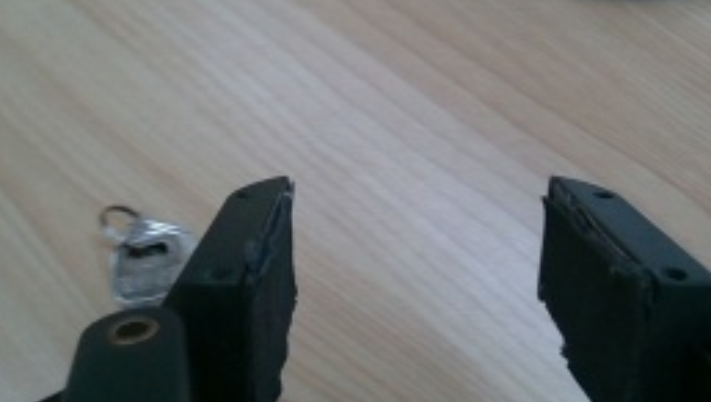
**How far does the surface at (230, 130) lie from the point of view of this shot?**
20.8 centimeters.

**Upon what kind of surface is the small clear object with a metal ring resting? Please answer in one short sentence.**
It is resting on a light surface with a wood-grain pattern.

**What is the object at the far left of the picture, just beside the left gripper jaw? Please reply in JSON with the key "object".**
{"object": "transparent keychain"}

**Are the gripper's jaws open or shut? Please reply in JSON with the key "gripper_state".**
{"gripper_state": "open"}

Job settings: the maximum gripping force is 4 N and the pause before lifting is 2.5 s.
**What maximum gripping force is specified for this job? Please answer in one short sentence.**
The maximum gripping force is 4 N.

